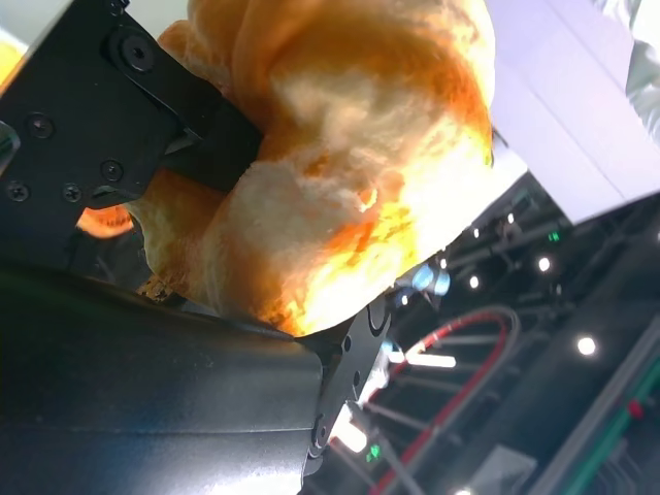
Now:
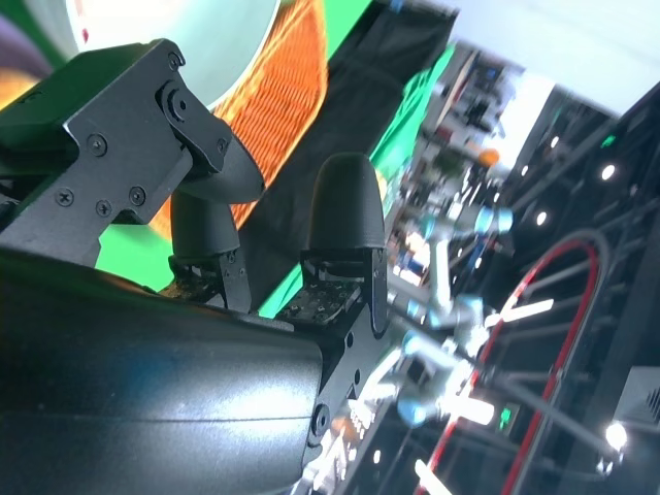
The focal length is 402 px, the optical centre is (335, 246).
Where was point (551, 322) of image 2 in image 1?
[446, 379]
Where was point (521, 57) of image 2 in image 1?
[512, 134]
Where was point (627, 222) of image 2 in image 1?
[543, 315]
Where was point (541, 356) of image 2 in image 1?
[427, 407]
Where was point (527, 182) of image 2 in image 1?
[474, 245]
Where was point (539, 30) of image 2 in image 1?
[537, 118]
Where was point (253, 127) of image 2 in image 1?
hidden
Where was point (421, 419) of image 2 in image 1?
hidden
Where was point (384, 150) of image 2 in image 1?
hidden
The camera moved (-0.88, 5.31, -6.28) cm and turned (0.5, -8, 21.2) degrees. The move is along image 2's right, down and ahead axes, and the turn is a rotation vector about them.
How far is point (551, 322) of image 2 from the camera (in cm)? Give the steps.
In image 1: (446, 379)
Lens distortion: small
Without the rotation = (446, 379) rotated by (-0.5, 8, -21.2) degrees = (553, 328)
Shift in y = 328 - 322 = 6 px, too small to triangulate
Depth by eye ≈ 482.4 cm
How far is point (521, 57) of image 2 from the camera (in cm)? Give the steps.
In image 1: (512, 134)
Lens distortion: small
Without the rotation = (512, 134) rotated by (-0.5, 8, -21.2) degrees = (525, 60)
Shift in x = 525 - 521 = 4 px, too small to triangulate
Depth by eye ≈ 261.3 cm
